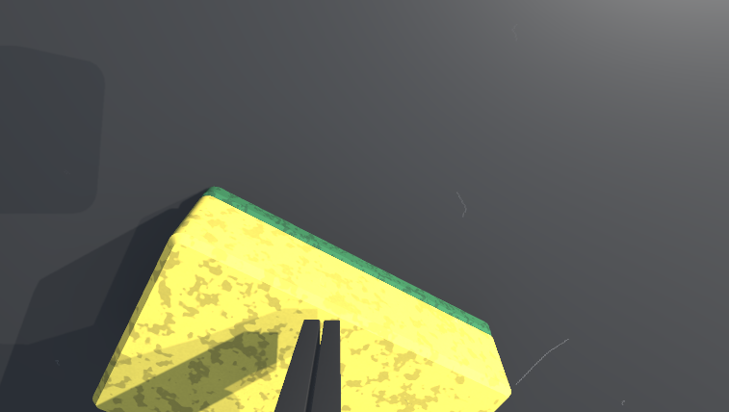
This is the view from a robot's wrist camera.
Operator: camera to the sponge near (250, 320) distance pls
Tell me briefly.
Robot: Roughly 132 mm from the viewpoint.
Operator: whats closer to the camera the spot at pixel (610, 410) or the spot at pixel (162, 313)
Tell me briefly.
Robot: The spot at pixel (162, 313) sits closer.
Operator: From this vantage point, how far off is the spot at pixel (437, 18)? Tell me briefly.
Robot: The spot at pixel (437, 18) sits about 128 mm away.
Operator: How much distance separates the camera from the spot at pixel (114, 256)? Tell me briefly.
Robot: The camera is 162 mm from the spot at pixel (114, 256).
